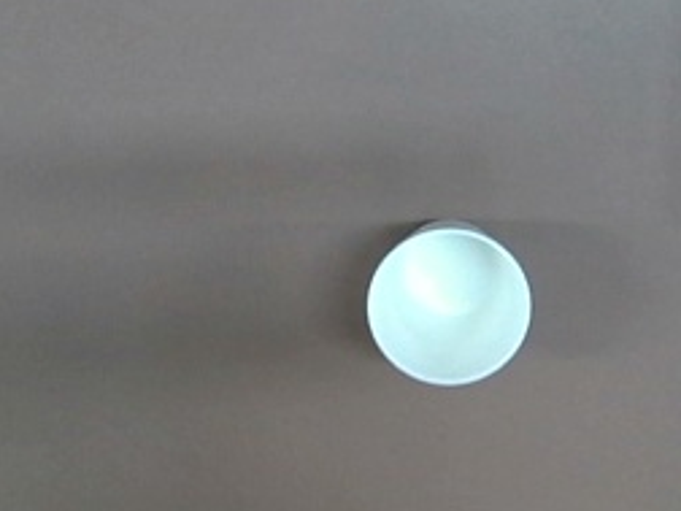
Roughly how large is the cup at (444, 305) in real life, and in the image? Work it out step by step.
True size ≈ 8.1 cm
Endpoints: (366, 305), (531, 305)
Apparent size = 531 − 366 = 165 px
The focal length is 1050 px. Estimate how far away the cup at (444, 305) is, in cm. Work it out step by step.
Distance from the camera = focal length × true size / apparent size = 1050 × 8.1 / 165 = 51.5 cm
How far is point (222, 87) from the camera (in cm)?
55.6
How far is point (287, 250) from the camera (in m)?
0.572
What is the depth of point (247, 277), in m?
0.575
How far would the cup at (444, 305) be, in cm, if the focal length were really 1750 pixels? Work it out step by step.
Distance from the camera = focal length × true size / apparent size = 1750 × 8.1 / 165 = 85.9 cm
